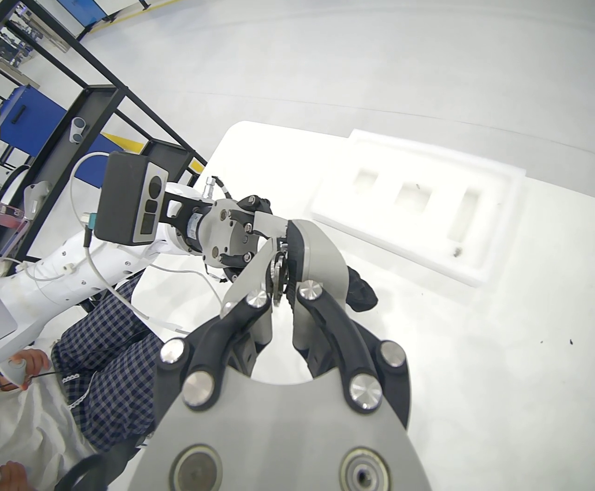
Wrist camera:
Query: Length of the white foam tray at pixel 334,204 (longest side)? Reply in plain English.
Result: I'd put the white foam tray at pixel 334,204 at 332 millimeters.
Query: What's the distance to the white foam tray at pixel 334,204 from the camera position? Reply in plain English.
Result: Depth: 427 millimeters.
